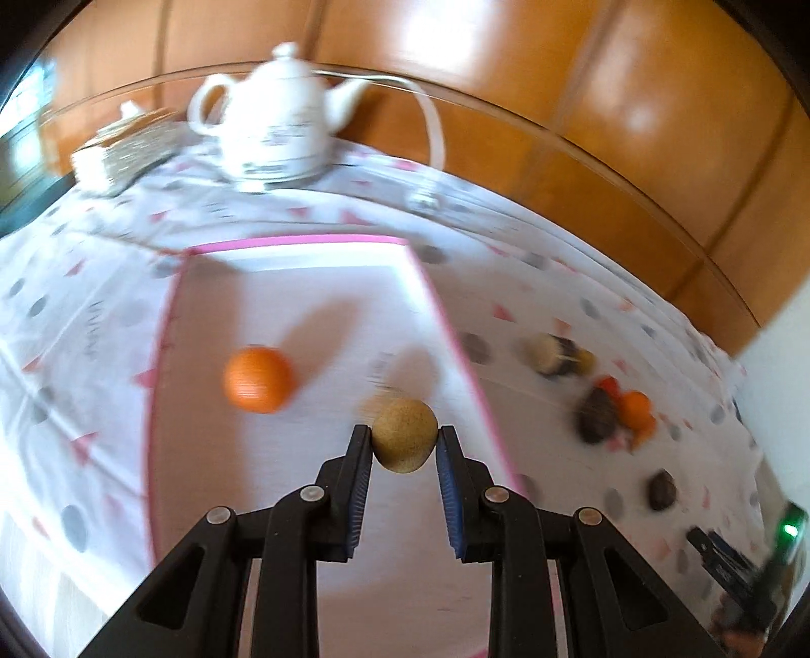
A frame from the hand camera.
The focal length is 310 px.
If a ripple spread out evenly in all directions from the camera, which object would it pass first, the small yellow-green fruit at 406,428 or the white kettle?
the small yellow-green fruit
In pixel coordinates, is x of the small yellow-green fruit at 406,428 minus x of the white kettle negative or positive?
positive
Switching this landscape shot to portrait by rotating it 90 degrees to the left, is the white kettle below or above the small yellow-green fruit at 406,428?
below
If the small yellow-green fruit at 406,428 and the white kettle swapped places, would the small yellow-green fruit at 406,428 look smaller to the camera afterward?
yes
